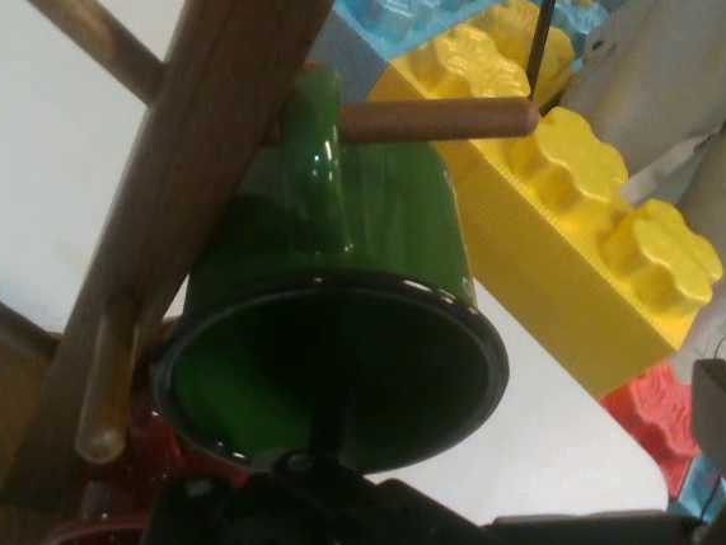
Operator: Work out how far the peg near (440, 117) is from the camera's viewpoint.
Robot: Approximately 6.6 inches.
Operator: the depth at the wooden mug tree near (187, 214)?
Robot: 7.1 inches.
Operator: Which of the two, pixel (590, 14) or the green mug near (340, 278), is further from the camera?
Robot: Pixel (590, 14).
Operator: Which of these two is further from the camera: pixel (0, 513), pixel (40, 120)?
Robot: It would be pixel (40, 120).
Operator: Tell me the distance from the viewpoint to pixel (435, 46).
Robot: 33.0 inches, roughly.
Operator: Is pixel (610, 352) less than 16 inches out from the lens? Answer yes or no.
Robot: No.
Operator: I'd like to know the distance between the peg near (440, 117) and the wooden mug tree near (187, 214).
Robot: Straight line: 2.4 inches.
Operator: Is the distance from the camera to pixel (115, 239) smaller than the distance from the camera to pixel (557, 391)? Answer yes or no.
Robot: Yes.
